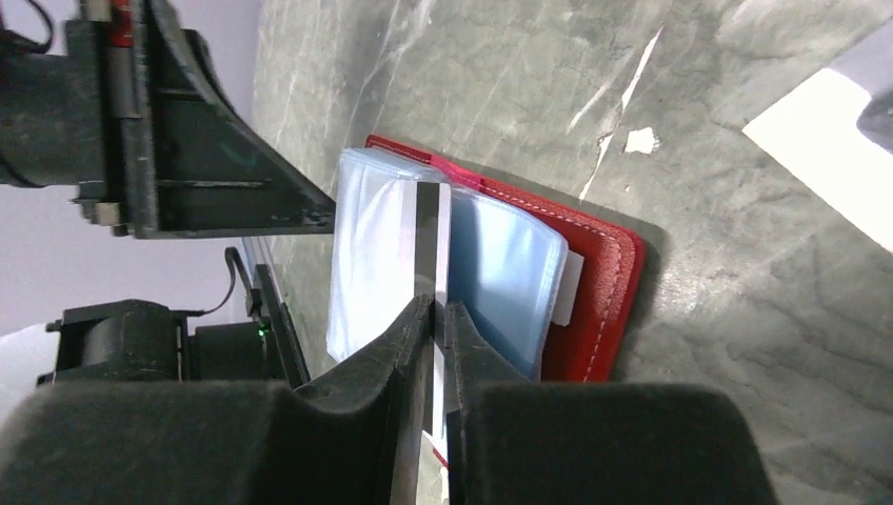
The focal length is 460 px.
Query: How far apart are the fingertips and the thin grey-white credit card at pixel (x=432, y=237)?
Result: Distance is 0.9 inches.
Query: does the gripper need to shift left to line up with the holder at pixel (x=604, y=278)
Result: nope
